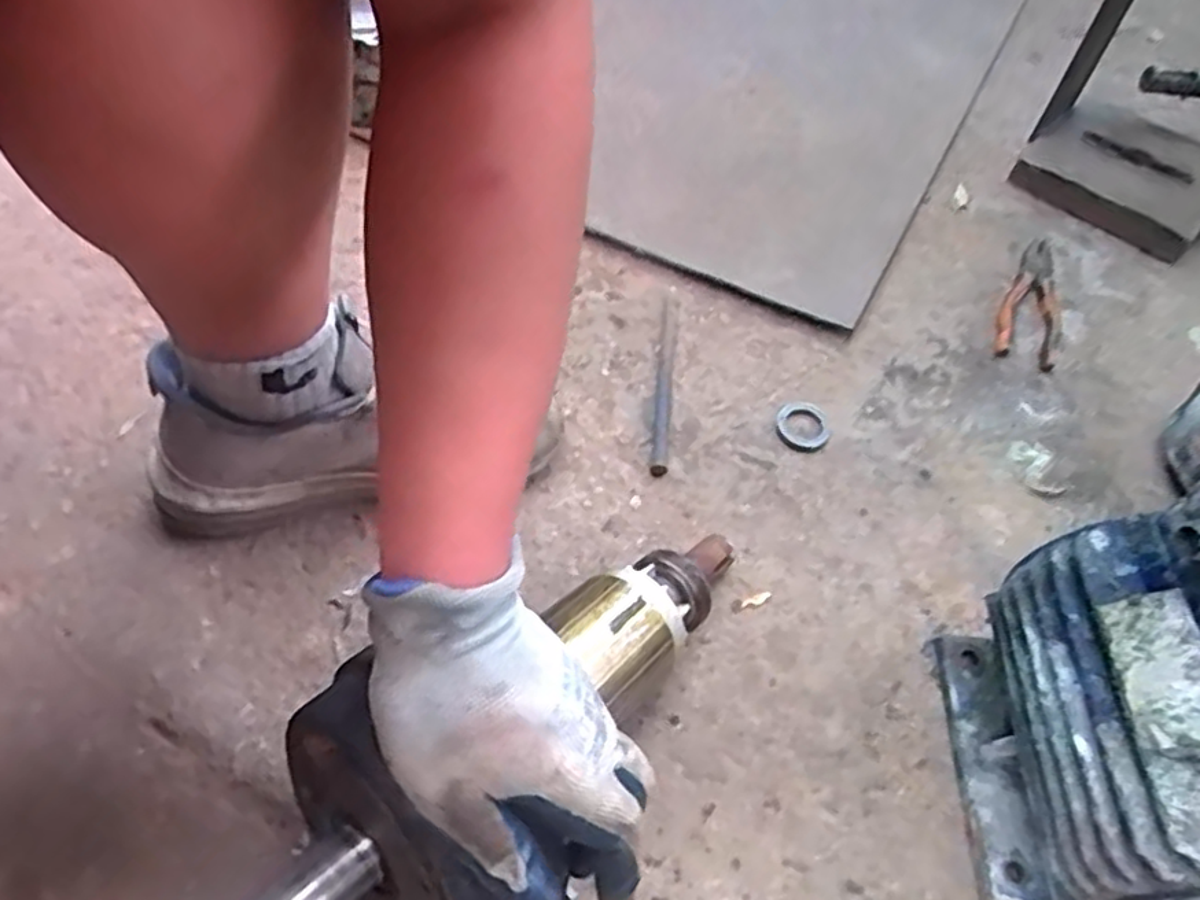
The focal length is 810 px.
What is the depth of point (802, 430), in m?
0.70
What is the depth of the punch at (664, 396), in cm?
72.2
